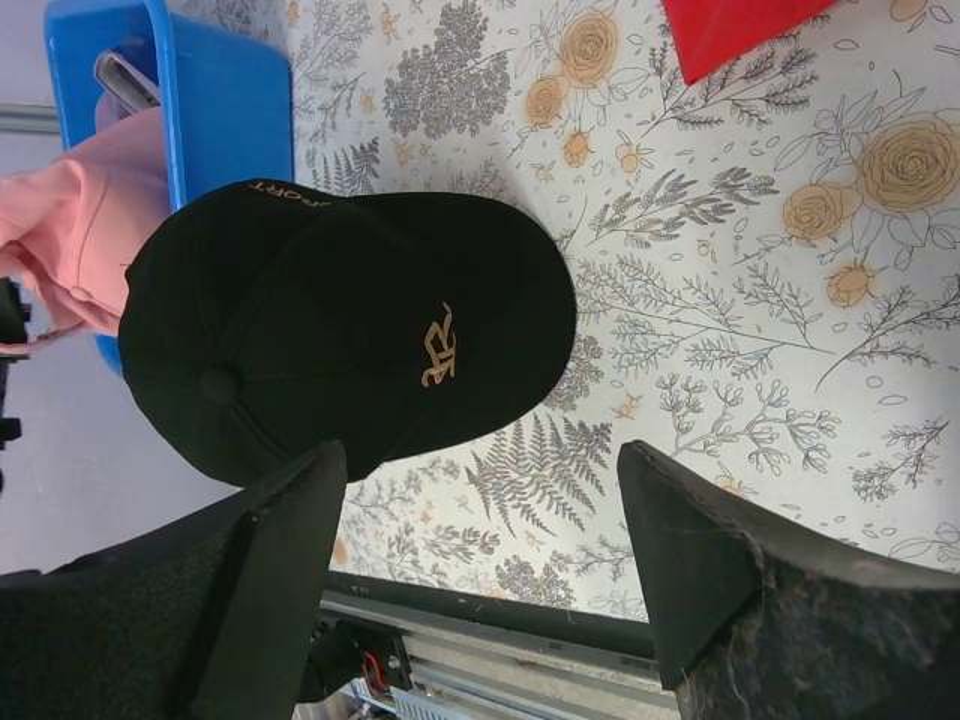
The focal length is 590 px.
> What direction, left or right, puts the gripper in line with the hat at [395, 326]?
left
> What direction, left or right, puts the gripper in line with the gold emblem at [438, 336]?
left
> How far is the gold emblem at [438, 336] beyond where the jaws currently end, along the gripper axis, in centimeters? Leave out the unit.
13.4
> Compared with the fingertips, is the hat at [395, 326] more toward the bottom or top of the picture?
top
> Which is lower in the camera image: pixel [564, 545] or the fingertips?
pixel [564, 545]
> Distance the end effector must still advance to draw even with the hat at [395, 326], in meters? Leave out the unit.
0.122
